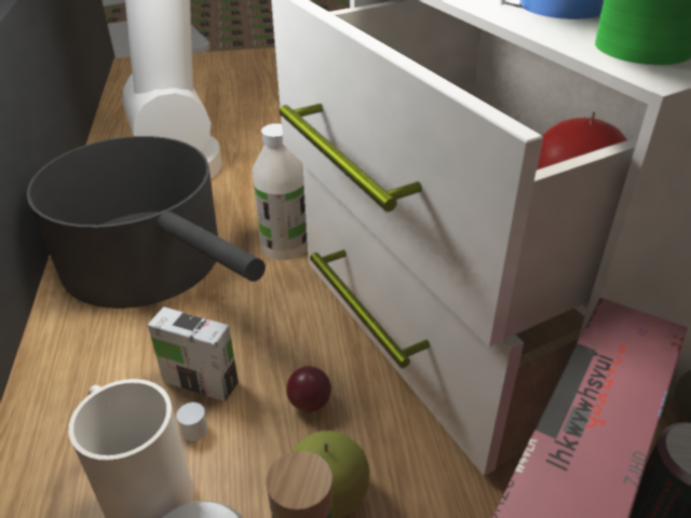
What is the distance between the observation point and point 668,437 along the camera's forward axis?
42.4cm

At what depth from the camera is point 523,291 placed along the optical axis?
0.42 metres

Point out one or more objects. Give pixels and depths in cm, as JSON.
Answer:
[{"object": "mug", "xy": [123, 430], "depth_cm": 52.7}, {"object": "ball", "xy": [308, 389], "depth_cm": 58.5}, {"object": "pot", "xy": [138, 246], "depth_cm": 68.1}, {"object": "bottle", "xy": [280, 198], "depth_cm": 74.0}]

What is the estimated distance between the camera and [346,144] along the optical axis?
53.3 cm

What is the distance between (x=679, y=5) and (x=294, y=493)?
1.125 feet

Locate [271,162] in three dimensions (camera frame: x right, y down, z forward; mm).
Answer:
(-83, -109, 724)

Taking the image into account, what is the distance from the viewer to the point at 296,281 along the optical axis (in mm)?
764

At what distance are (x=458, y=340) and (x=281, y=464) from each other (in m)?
0.24

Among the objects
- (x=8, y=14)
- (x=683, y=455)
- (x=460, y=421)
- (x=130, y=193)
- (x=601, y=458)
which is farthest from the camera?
(x=130, y=193)

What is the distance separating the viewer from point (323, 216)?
68.5 centimetres

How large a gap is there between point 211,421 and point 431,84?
0.38 meters

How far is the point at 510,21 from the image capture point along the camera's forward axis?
46.3 centimetres

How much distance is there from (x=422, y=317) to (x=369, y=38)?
0.765ft

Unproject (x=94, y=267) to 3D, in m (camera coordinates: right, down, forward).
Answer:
(-0.269, 0.009, 0.690)

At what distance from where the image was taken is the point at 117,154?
0.82 m

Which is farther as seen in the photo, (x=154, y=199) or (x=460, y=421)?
(x=154, y=199)

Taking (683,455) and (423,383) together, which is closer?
(683,455)

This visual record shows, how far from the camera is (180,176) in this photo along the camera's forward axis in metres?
0.83
